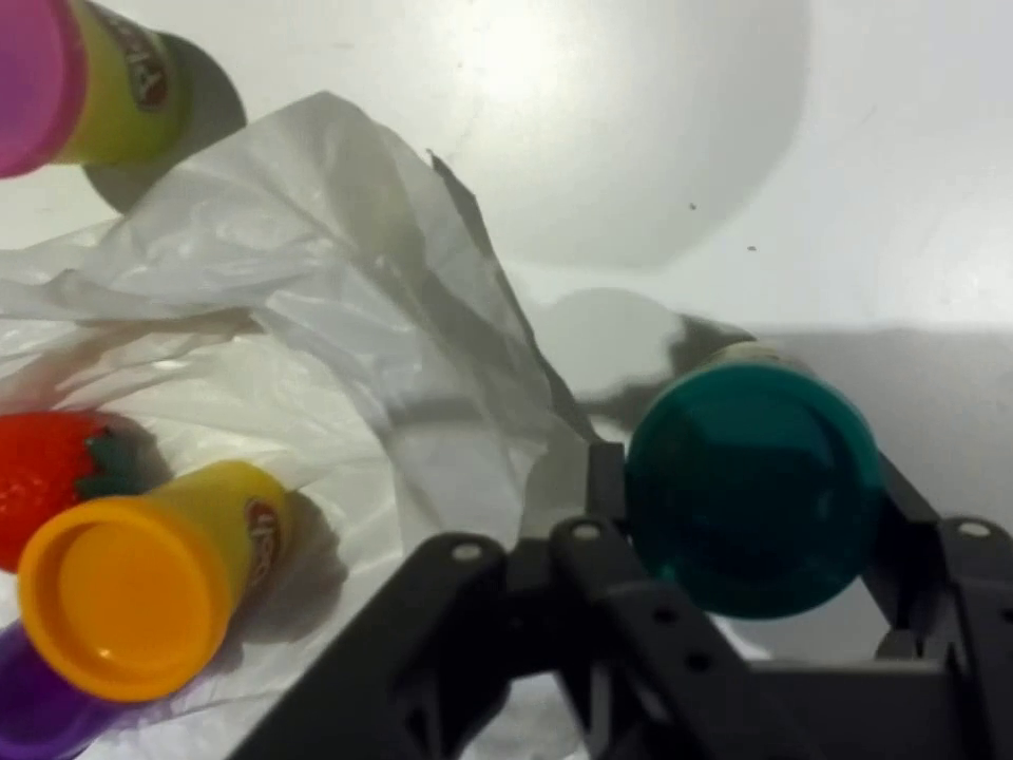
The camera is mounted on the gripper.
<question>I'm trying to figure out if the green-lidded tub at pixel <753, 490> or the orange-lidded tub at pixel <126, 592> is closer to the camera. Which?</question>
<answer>The nearer to the camera, of the green-lidded tub at pixel <753, 490> and the orange-lidded tub at pixel <126, 592>, is the green-lidded tub.</answer>
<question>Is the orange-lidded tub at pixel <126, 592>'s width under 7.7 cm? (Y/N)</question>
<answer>Y.</answer>
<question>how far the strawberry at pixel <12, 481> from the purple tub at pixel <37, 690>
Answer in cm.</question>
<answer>Between the strawberry at pixel <12, 481> and the purple tub at pixel <37, 690>, the distance is 6.2 cm.</answer>
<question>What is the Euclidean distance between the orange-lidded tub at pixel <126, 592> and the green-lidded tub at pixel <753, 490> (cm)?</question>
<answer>Measured point to point, the orange-lidded tub at pixel <126, 592> and the green-lidded tub at pixel <753, 490> are 15.8 cm apart.</answer>
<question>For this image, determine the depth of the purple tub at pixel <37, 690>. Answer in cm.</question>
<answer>The purple tub at pixel <37, 690> has a depth from the camera of 21.9 cm.</answer>
